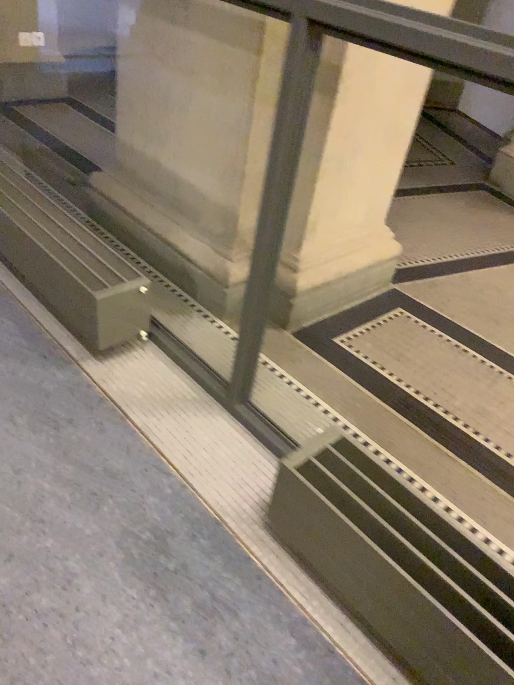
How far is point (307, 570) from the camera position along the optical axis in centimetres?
140

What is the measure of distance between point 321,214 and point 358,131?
312 millimetres

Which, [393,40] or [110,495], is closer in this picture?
[393,40]

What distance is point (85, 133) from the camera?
3701 mm

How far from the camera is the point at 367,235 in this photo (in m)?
2.38

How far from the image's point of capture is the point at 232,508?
1.51m

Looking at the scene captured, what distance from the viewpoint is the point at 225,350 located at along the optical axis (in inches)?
81.9

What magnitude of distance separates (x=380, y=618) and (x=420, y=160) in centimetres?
367

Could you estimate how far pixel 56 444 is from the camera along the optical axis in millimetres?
1596

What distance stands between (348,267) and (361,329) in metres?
0.26

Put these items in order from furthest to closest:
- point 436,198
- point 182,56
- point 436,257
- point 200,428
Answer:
point 436,198 → point 436,257 → point 182,56 → point 200,428

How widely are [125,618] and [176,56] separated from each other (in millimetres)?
1836

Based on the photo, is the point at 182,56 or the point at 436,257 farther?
the point at 436,257

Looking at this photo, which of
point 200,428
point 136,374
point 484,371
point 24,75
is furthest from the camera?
point 24,75

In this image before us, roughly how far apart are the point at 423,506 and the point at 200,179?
1.49 meters

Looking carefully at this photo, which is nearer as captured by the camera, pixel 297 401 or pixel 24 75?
pixel 297 401

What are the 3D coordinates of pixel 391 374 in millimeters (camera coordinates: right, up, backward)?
(502, -147, -2113)

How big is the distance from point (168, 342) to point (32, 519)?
2.41ft

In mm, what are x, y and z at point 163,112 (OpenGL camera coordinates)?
(-362, 870, -2213)

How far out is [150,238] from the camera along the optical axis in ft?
8.13

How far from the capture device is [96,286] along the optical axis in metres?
1.79

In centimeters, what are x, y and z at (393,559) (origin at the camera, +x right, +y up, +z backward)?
(28, -45, -114)

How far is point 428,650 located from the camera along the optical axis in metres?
1.13
